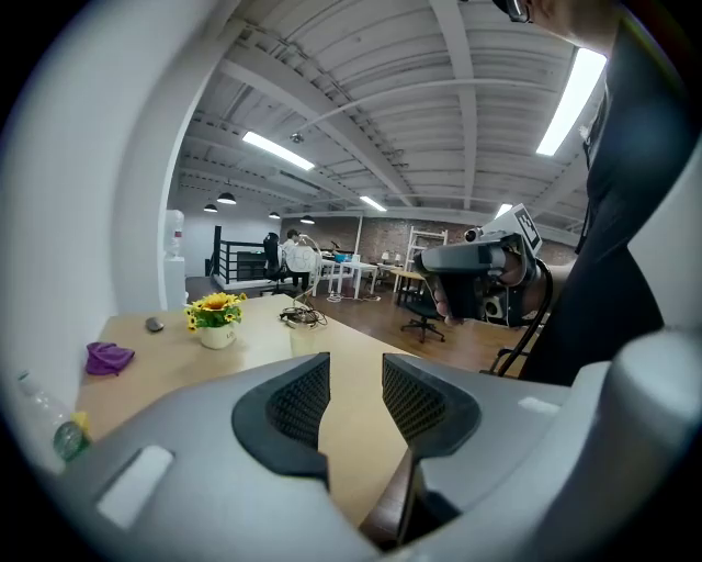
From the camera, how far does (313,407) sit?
3.03 inches

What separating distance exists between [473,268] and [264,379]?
19.0 cm

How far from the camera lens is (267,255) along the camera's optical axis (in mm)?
2611

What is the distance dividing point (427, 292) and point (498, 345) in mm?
1588

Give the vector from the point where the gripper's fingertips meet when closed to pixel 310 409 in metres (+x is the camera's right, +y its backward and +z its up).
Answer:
(-0.031, 0.035, -0.018)

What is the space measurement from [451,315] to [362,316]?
2.71 m

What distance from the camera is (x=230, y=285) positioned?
2803mm

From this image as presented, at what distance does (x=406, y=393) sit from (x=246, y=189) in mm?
6522

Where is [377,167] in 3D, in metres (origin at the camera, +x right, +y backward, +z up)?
(0.436, -2.554, 1.934)

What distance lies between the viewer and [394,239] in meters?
4.97

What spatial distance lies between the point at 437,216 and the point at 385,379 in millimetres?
5076

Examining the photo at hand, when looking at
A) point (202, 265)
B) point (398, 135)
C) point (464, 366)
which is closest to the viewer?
point (464, 366)

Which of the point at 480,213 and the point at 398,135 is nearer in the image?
the point at 398,135

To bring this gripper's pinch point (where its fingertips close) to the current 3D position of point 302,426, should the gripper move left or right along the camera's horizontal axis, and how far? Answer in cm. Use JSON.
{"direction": "left", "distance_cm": 3.4}

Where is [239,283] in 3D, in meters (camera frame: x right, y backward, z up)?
(-2.278, -2.965, -0.107)

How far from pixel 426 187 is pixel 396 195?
805mm

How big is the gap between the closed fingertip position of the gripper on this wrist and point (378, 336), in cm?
227.9

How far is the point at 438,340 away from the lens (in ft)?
7.34

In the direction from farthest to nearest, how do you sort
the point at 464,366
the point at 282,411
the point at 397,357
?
the point at 464,366 → the point at 397,357 → the point at 282,411

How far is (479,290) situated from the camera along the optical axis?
0.18 metres

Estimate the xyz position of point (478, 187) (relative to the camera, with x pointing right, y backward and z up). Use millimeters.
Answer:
(2629, -2712, 1910)

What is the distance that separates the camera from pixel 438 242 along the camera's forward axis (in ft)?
14.30

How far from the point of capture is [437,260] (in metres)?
0.16

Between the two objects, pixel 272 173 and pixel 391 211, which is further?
pixel 391 211

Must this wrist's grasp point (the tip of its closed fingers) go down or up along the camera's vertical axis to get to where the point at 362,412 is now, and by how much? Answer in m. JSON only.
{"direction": "down", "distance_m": 0.269}

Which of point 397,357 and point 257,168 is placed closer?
point 397,357

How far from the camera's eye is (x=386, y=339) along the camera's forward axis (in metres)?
2.15
